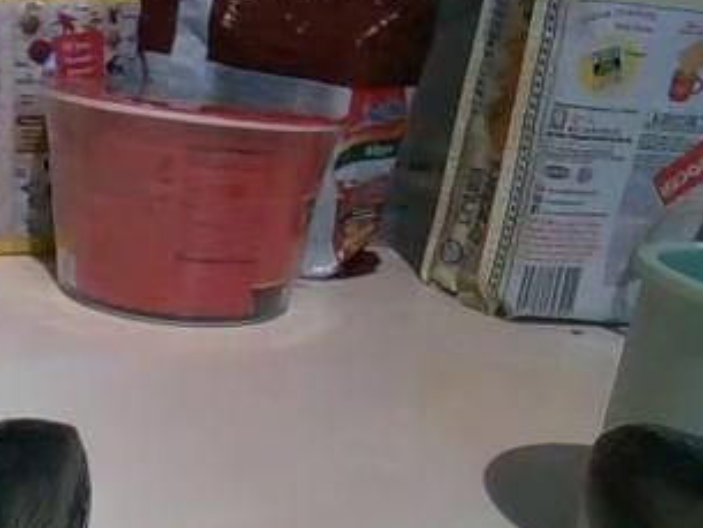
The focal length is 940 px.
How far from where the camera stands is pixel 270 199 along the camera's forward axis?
1.202 ft

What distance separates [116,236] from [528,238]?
0.18 metres

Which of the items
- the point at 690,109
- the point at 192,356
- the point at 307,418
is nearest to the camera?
the point at 307,418

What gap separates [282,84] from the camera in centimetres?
45.2

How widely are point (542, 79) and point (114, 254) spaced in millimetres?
196

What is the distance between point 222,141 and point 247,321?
0.08 meters

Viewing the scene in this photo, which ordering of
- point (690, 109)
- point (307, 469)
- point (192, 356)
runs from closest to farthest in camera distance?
1. point (307, 469)
2. point (192, 356)
3. point (690, 109)

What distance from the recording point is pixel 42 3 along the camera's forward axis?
16.15 inches

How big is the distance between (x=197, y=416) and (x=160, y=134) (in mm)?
111

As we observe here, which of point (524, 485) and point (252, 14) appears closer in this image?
point (524, 485)

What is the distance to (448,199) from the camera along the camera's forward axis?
0.48 meters

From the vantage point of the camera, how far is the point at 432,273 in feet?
1.62

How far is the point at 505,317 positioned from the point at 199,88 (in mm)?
184

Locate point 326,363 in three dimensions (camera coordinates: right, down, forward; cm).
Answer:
(-1.0, 3.7, 35.2)

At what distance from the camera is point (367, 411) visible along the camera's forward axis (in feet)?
1.02

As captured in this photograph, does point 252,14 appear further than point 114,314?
Yes

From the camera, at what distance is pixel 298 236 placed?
1.277 feet

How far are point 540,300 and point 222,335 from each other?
6.19 inches

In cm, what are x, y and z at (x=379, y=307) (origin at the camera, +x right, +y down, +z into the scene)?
(1.2, 2.1, 43.8)

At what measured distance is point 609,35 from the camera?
0.41 m

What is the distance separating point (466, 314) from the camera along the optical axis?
0.45 metres

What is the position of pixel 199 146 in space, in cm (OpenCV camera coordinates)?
(-5.6, -4.2, 34.6)
